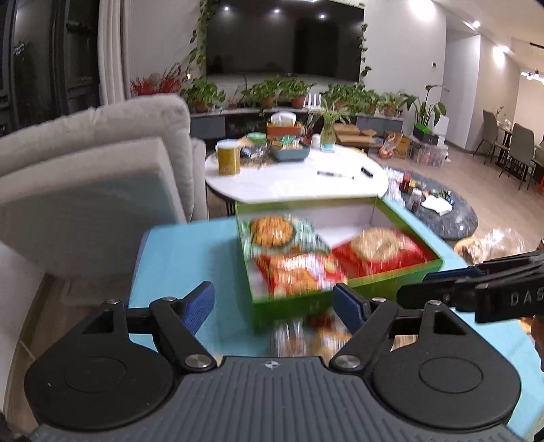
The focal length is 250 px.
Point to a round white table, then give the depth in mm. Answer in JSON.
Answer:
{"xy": [295, 180], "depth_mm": 890}

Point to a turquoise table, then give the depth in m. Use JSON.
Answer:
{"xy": [183, 251], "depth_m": 0.414}

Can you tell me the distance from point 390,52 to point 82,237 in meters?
3.230

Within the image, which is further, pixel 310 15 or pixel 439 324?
pixel 310 15

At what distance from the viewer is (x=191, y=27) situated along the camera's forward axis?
169.8cm

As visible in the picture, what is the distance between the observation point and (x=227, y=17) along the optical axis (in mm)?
1705

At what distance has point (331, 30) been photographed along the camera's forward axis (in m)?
1.946

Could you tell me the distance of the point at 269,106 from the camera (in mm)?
2197

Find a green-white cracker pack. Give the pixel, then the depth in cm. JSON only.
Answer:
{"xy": [275, 231], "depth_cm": 38.4}

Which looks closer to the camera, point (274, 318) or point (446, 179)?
point (274, 318)

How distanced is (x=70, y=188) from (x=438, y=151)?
121.39 inches

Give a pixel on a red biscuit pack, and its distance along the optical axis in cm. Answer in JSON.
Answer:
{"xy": [380, 248], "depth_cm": 34.2}

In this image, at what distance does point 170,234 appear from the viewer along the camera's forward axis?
452 millimetres

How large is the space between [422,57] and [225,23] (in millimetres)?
2435

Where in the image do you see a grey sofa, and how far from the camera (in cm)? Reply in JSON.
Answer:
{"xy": [101, 163], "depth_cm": 34.9}

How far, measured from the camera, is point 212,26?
5.677 feet

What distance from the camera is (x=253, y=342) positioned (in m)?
0.284

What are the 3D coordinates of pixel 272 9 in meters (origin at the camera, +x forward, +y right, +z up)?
(1.726, 0.006, 2.047)

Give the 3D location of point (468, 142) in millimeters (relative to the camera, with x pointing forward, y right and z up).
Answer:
(3196, 3347, 1448)

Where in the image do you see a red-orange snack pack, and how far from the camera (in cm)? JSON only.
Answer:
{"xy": [299, 272], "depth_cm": 32.5}

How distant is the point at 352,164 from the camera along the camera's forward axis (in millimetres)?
1049

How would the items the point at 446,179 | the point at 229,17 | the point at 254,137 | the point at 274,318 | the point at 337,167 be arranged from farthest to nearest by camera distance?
the point at 446,179 → the point at 229,17 → the point at 254,137 → the point at 337,167 → the point at 274,318

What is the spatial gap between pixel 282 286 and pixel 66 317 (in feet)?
3.478
